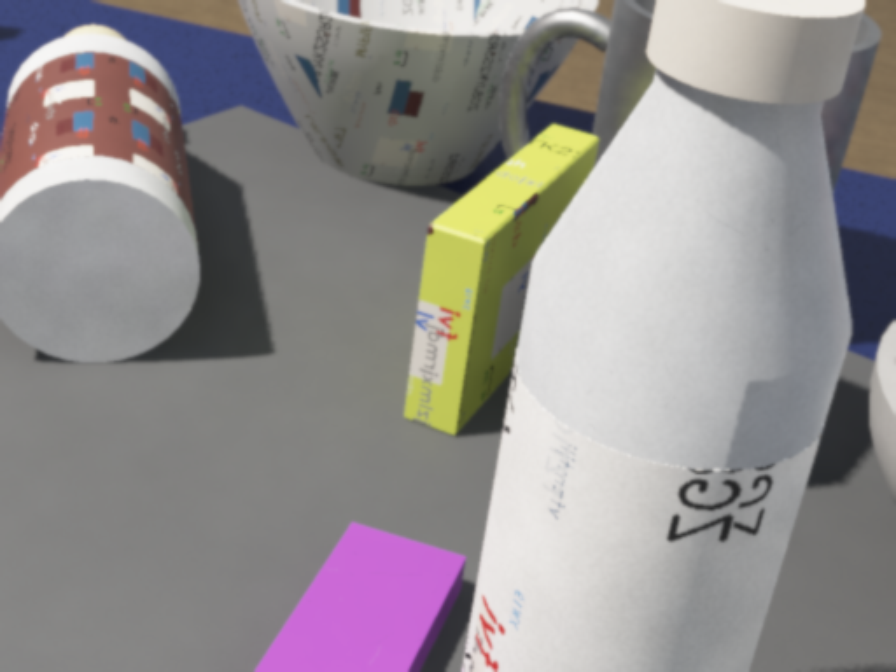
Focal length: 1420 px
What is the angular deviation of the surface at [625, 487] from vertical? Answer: 0°
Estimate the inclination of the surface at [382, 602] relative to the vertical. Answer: 90°
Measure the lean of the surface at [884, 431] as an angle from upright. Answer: 8°
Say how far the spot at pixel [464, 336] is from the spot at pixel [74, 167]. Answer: 118 millimetres
